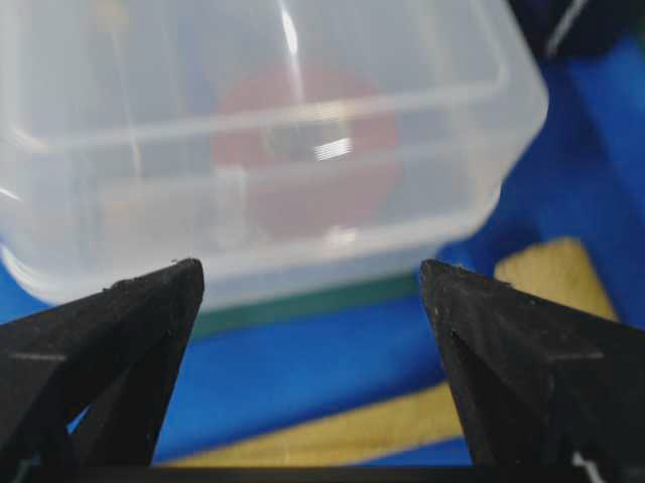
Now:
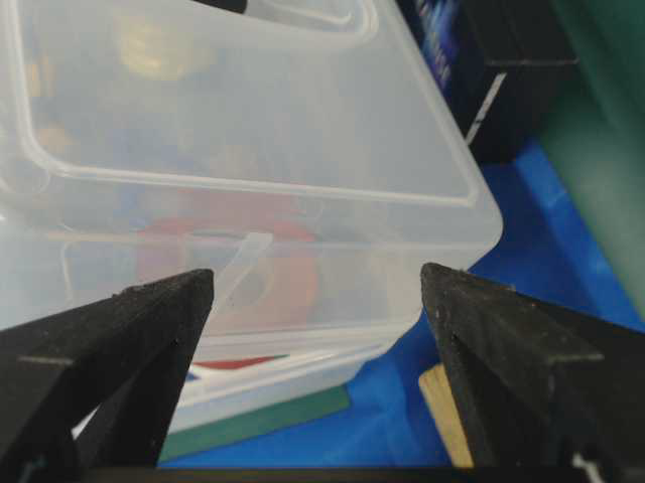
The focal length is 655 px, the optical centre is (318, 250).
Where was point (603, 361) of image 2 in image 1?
on the gripper
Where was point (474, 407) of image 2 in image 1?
on the gripper
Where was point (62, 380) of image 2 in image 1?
on the gripper
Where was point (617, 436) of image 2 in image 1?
on the gripper
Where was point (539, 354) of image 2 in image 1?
on the gripper
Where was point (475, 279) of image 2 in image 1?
on the gripper
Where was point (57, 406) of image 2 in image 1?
on the gripper
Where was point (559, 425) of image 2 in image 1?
on the gripper
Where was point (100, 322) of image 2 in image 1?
on the gripper
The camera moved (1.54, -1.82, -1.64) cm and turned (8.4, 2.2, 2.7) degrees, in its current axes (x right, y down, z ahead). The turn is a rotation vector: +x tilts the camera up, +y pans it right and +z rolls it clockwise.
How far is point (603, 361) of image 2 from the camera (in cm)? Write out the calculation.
Match in image 1: it moves with the camera, so can't triangulate
Depth by eye ~ 8.6 cm
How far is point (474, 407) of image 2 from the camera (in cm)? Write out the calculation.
Match in image 1: it moves with the camera, so can't triangulate
Depth by eye ~ 12.3 cm
